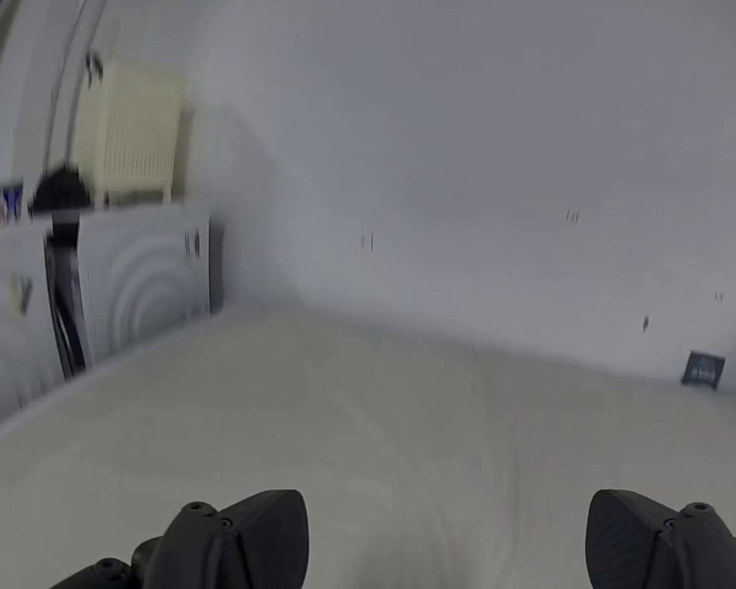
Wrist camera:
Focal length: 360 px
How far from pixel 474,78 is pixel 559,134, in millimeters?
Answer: 327 millimeters
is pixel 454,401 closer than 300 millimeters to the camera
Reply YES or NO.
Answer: NO
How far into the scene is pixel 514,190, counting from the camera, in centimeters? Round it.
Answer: 102 centimeters
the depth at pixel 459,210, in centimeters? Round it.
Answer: 109 centimeters
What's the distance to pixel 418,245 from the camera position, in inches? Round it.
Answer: 46 inches
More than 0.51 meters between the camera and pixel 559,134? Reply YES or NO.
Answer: YES
